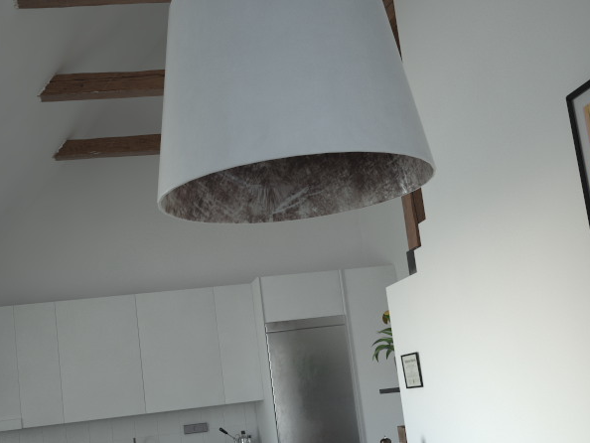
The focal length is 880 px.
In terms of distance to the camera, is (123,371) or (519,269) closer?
(519,269)

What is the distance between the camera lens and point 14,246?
7.01 m

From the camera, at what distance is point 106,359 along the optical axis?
21.4 ft

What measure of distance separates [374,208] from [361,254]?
549 mm

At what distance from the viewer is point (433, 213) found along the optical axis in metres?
4.22

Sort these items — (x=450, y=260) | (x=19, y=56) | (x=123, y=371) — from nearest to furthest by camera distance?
(x=450, y=260) → (x=19, y=56) → (x=123, y=371)

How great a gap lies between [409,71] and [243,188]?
210cm

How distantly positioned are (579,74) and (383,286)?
13.1 ft

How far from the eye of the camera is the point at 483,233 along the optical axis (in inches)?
145

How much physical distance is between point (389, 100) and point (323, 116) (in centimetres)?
19

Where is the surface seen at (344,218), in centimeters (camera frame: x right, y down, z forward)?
(42, -3, 761)

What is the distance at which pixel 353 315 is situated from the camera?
6663mm

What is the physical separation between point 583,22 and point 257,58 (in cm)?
137

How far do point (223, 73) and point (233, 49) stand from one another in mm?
58

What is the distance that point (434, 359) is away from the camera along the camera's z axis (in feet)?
14.2

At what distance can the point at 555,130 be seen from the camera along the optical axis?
10.1ft

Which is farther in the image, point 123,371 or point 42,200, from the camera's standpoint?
point 42,200

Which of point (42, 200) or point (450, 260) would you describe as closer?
point (450, 260)

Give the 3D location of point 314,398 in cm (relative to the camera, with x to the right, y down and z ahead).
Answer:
(14, 130, 643)

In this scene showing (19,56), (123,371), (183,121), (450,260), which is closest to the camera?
(183,121)

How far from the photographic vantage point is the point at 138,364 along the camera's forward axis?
258 inches

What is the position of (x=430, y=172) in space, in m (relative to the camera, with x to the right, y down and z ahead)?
(0.34, -0.12, 2.23)

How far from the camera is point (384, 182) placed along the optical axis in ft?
8.03
